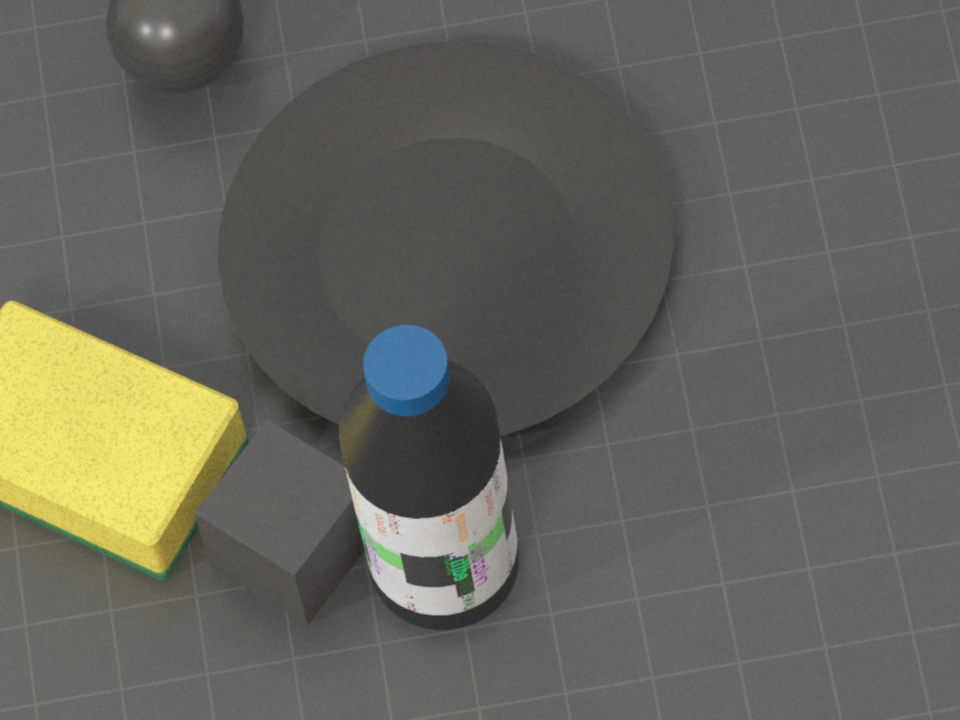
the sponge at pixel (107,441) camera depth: 173 centimeters
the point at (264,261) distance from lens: 179 centimeters
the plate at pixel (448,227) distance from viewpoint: 179 centimeters
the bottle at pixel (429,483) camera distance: 161 centimeters
